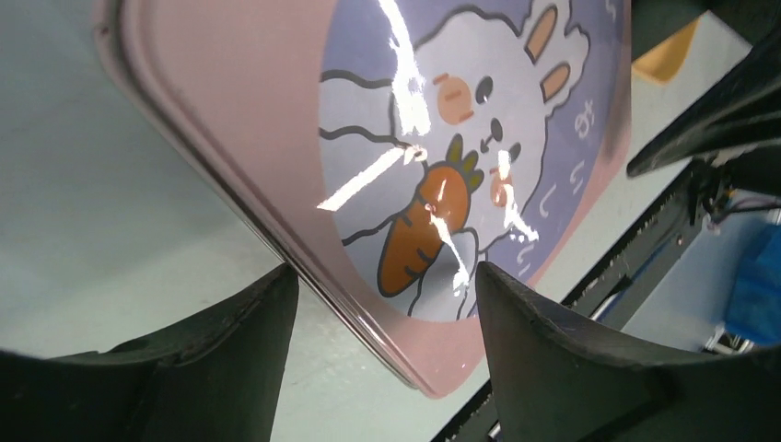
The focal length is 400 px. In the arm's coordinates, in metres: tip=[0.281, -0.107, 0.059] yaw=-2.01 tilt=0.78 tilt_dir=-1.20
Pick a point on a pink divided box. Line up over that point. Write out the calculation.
Pink divided box: pixel (402, 128)
Going straight down, the gripper lands at: (386, 268)
Error right in the picture ≈ -0.003 m
Error up in the picture ≈ 0.053 m
Picture right, in the arm's axes = (cos(yaw), sin(yaw)) = (cos(-2.01), sin(-2.01)) = (-0.425, -0.905)
Picture up, in the arm's axes = (-sin(yaw), cos(yaw)) = (0.905, -0.425)
Move = error right × picture right + error up × picture up = -0.003 × (-0.425, -0.905) + 0.053 × (0.905, -0.425) = (0.049, -0.020) m
New position = tip + move = (0.281, -0.107) + (0.049, -0.020) = (0.330, -0.127) m
Length of the move = √(0.049² + (-0.020)²) = 0.053 m
Already lined up (within 0.02 m)? 0.053 ≥ 0.02, so no
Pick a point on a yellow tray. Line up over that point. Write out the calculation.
Yellow tray: pixel (658, 66)
Going straight down, the gripper lands at: (386, 268)
Error right in the picture ≈ 0.312 m
Error up in the picture ≈ 0.078 m
Picture right, in the arm's axes = (cos(yaw), sin(yaw)) = (cos(-2.01), sin(-2.01)) = (-0.425, -0.905)
Picture up, in the arm's axes = (-sin(yaw), cos(yaw)) = (0.905, -0.425)
Move = error right × picture right + error up × picture up = 0.312 × (-0.425, -0.905) + 0.078 × (0.905, -0.425) = (-0.062, -0.316) m
New position = tip + move = (0.281, -0.107) + (-0.062, -0.316) = (0.219, -0.423) m
Length of the move = √((-0.062)² + (-0.316)²) = 0.322 m
Already lined up (within 0.02 m)? 0.322 ≥ 0.02, so no
